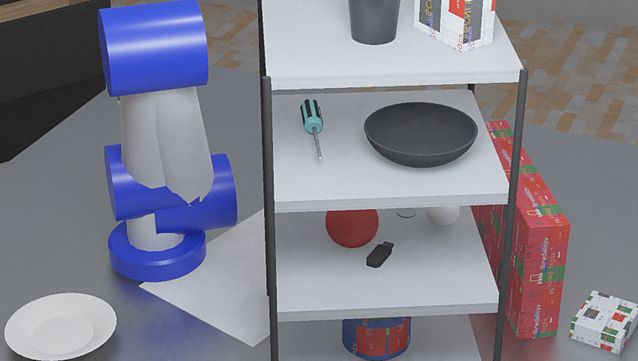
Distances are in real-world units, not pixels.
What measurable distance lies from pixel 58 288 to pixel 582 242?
75.4cm

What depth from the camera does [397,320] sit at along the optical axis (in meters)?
1.440

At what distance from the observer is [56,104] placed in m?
2.449

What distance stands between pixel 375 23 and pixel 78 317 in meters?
0.616

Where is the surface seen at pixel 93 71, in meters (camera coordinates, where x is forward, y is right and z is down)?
(2.383, -0.455, -0.219)

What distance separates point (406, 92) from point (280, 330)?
0.348 m

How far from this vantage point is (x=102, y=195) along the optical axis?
184.4 cm

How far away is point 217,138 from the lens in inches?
78.81

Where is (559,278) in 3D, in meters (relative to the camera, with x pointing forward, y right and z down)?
(1.489, 0.303, 0.124)

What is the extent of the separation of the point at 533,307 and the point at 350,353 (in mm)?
241

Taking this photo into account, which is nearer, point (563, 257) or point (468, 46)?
point (468, 46)

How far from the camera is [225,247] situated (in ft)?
5.625

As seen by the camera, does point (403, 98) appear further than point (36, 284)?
No

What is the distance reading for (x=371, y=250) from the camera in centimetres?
142.4

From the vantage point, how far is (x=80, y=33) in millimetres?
2329

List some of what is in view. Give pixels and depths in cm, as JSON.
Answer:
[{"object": "plug", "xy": [379, 255], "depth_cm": 139.9}, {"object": "screwdriver", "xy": [312, 121], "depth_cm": 135.9}]

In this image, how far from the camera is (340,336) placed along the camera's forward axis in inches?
59.59

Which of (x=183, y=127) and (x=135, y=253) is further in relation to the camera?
(x=135, y=253)
